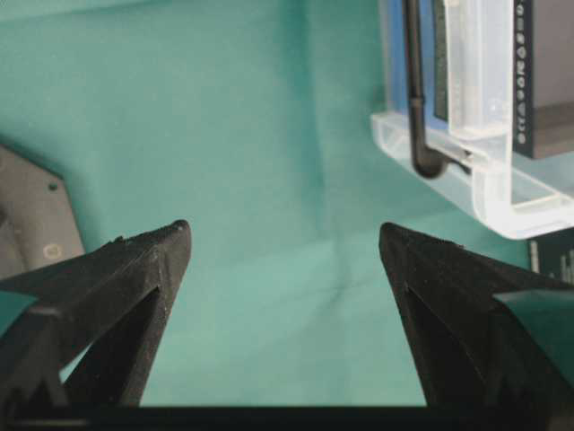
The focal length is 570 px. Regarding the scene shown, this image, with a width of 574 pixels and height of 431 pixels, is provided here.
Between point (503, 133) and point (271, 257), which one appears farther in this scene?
point (271, 257)

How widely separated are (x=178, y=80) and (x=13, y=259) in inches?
6.55

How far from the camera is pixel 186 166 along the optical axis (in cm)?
40.5

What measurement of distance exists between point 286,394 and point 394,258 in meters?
0.379

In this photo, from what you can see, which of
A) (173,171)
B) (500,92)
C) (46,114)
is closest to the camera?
(500,92)

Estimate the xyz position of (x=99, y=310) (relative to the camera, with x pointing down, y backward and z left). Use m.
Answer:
(0.019, -0.108, 0.034)

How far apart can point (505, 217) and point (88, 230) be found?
0.274 metres

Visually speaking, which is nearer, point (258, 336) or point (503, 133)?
point (503, 133)

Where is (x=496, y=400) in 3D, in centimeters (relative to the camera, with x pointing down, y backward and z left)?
(3.0, -9.0, -3.5)

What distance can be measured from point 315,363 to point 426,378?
0.377 metres

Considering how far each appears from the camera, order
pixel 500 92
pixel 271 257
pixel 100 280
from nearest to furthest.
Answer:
1. pixel 100 280
2. pixel 500 92
3. pixel 271 257

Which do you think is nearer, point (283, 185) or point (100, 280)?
point (100, 280)

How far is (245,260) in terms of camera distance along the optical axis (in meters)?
0.442

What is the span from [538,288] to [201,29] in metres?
0.318

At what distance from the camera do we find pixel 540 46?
313 millimetres

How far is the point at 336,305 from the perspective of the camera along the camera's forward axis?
1.567 ft

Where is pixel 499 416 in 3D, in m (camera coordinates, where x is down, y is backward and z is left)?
(0.031, -0.087, -0.034)

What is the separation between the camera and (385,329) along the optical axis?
49.9 cm

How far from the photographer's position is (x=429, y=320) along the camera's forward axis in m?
0.136

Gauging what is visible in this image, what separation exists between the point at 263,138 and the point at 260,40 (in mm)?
68

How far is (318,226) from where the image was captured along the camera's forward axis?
17.62 inches

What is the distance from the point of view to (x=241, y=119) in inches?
15.84

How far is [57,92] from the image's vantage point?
36.7cm
